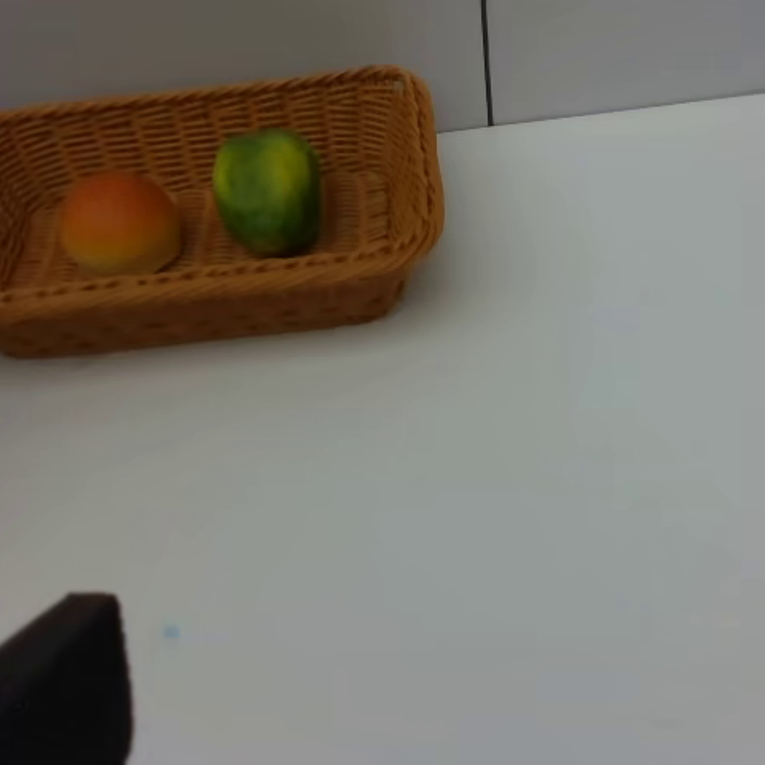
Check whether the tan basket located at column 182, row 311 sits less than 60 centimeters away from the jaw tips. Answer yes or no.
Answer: Yes.
